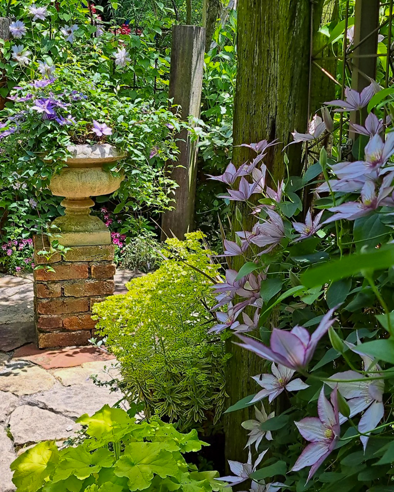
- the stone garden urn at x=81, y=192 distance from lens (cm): 350.3
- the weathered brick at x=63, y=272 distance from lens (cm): 355.5
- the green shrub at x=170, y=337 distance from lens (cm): 254.5
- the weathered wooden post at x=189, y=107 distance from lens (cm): 438.1
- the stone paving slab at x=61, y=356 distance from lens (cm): 351.7
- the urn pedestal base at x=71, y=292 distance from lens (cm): 358.7
